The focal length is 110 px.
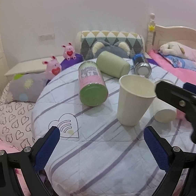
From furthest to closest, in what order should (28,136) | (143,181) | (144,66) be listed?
(28,136), (144,66), (143,181)

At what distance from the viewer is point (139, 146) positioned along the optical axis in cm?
17.0

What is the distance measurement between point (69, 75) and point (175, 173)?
0.38m

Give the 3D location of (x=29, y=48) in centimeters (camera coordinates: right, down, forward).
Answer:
(-99.6, -70.9, 116.2)

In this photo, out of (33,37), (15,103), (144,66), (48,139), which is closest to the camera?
(48,139)

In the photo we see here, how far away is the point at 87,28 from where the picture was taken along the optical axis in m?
1.04

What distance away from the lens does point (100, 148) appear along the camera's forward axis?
17.1 cm

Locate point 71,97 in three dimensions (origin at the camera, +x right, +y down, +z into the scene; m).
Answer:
(-0.069, -0.001, 0.276)

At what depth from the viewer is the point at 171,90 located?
0.261ft

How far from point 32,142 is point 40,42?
1.22 meters

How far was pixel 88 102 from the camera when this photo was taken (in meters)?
0.24

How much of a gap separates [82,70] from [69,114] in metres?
0.12

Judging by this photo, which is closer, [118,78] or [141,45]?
[118,78]

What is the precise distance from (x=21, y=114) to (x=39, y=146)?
935 mm

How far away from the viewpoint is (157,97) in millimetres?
96

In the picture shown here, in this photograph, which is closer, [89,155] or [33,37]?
[89,155]

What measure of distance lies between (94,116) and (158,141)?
16.3 cm

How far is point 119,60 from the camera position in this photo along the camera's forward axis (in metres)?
0.33

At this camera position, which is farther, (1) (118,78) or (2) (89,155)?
(1) (118,78)

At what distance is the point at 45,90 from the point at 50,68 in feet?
1.08

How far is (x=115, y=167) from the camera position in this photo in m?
0.14

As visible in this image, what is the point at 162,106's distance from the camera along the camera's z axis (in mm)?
189

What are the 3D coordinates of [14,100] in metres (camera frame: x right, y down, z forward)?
(-0.893, 0.033, 0.873)
